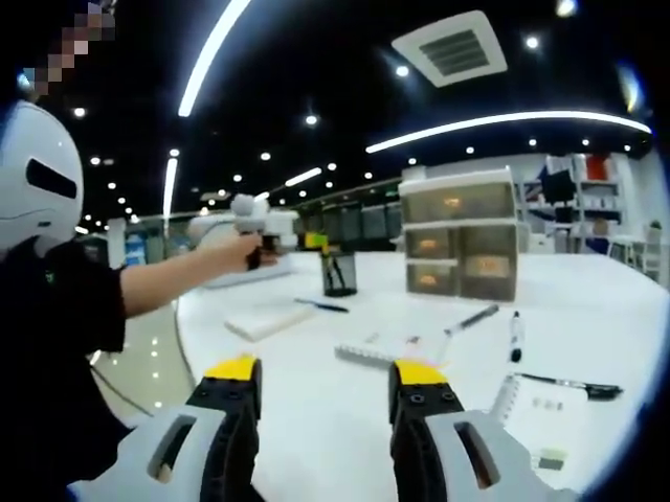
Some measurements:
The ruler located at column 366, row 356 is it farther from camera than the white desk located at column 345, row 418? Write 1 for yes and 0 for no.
1

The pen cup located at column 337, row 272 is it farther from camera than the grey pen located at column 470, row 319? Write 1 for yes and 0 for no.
1

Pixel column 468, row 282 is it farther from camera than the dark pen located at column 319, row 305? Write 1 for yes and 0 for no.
0

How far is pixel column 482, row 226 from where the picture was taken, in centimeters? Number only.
30.4

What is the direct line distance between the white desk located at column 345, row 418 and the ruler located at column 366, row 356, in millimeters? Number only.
85

